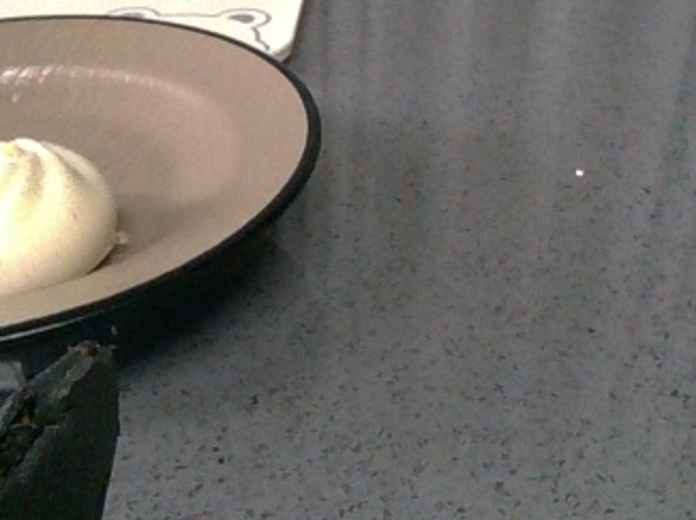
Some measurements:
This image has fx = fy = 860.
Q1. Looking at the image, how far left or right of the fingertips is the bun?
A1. Left 0.108m

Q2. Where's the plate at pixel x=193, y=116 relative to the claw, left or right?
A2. Left

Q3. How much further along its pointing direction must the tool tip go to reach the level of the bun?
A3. Roughly 0.121m

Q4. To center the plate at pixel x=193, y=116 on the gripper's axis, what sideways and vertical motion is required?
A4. Left 0.080m, down 0.076m

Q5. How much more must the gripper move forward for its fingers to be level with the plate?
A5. Roughly 0.226m

